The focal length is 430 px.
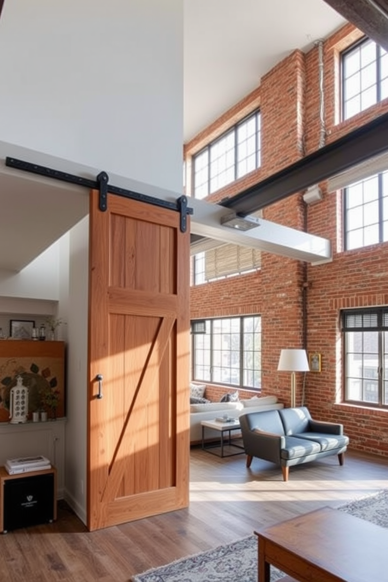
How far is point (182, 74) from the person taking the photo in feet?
14.9

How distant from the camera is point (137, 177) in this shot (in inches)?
161

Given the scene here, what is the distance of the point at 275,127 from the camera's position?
8.16 metres

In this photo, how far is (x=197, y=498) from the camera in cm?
436

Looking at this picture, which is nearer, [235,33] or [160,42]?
[160,42]

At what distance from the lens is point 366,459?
5.97 metres

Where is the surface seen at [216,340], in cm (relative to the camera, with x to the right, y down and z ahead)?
(52, 115, 990)

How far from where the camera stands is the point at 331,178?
6.59 meters

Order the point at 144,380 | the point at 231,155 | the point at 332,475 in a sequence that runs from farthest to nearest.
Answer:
the point at 231,155
the point at 332,475
the point at 144,380

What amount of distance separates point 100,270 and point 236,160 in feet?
22.2

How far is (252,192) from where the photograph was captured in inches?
184

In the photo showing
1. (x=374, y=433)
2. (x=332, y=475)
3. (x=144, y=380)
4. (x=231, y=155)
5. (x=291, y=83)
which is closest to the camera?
(x=144, y=380)

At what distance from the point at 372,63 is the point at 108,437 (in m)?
6.97

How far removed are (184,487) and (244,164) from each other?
7.16m

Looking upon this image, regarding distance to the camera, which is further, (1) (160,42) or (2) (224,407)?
(2) (224,407)

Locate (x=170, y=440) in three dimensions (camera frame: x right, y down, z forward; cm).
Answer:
(-22, 141, 406)

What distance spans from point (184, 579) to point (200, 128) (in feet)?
32.1

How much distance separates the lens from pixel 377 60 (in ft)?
22.5

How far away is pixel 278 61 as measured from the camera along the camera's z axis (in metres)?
8.12

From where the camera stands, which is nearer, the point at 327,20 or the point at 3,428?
the point at 3,428

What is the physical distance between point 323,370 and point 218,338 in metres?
3.11

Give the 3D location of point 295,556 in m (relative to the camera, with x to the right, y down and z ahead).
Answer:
(0.55, 1.44, 2.33)

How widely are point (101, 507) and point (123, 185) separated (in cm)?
279
